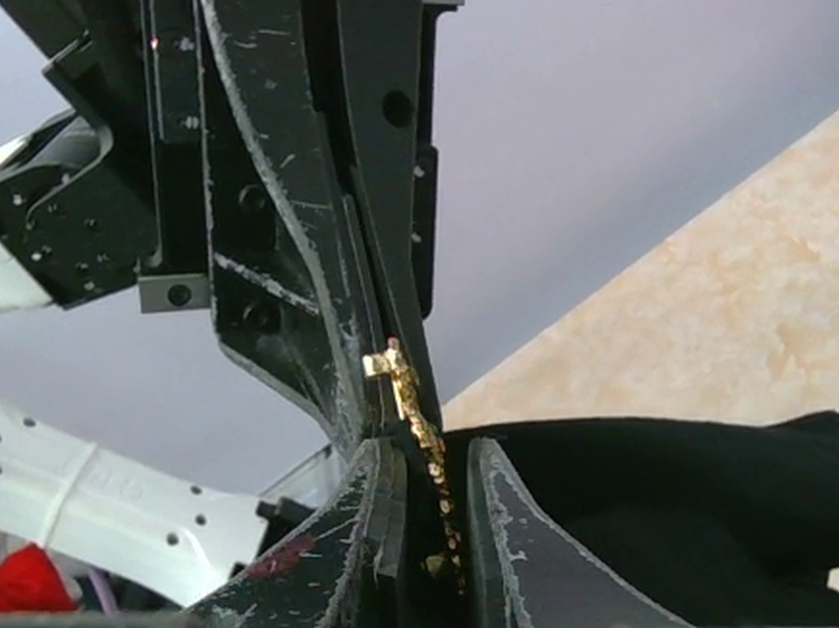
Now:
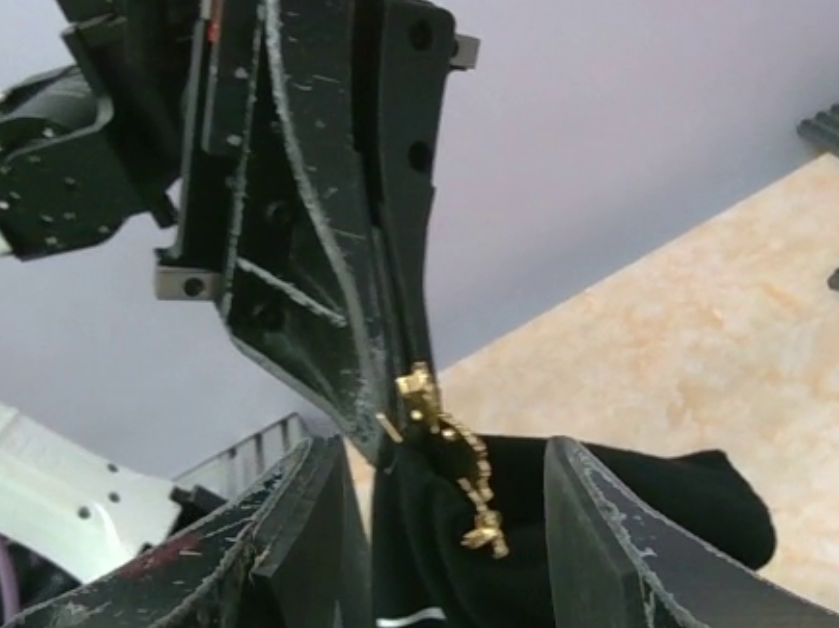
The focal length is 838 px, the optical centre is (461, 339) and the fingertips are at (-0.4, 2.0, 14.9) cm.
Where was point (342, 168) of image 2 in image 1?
[301, 131]
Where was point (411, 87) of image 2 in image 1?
[379, 30]
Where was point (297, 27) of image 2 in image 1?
out of view
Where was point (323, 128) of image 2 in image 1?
[274, 88]
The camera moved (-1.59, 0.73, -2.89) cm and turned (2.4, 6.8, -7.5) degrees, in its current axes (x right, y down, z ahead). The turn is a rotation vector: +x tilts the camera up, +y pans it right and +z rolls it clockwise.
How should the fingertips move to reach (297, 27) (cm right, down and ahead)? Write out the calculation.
Same point in image 1: out of view, so can't triangulate
Depth ≈ 20.7 cm
Right of the camera = (x - centre x) * depth / focal length = (297 - 461) * 20.7 / 838 = -4.1 cm
Down from the camera = (y - centre y) * depth / focal length = (27 - 339) * 20.7 / 838 = -7.7 cm
Offset = (right, down, depth) - fingertips = (-4.1, -7.7, 20.7) - (-0.4, 2.0, 14.9) = (-3.7, -9.7, 5.8) cm
Is that point where the fingertips would close? no
